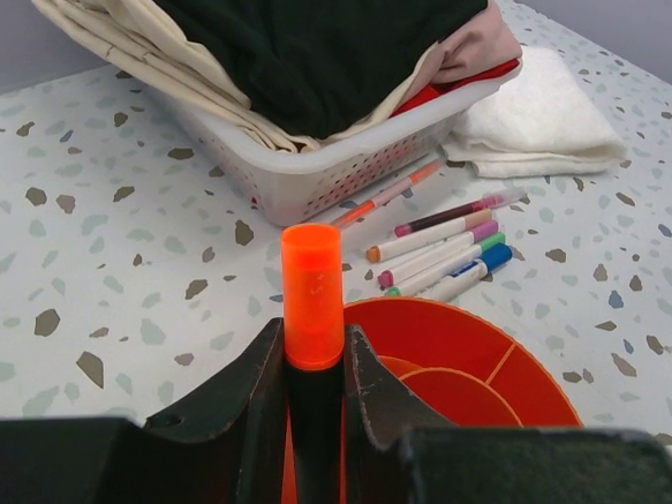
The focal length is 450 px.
depth from camera for the orange tray at pixel column 508, row 376 -> About 0.214 metres.
what depth is the black-and-orange marker at pixel column 312, row 284 at -> About 0.110 metres.
I'm trying to tell which is farther from the camera, pixel column 447, row 376 or pixel column 32, row 365. -> Pixel column 32, row 365.
Can you measure the orange tray at pixel column 508, row 376 to the black-and-orange marker at pixel column 312, row 284? -> About 0.146 metres.
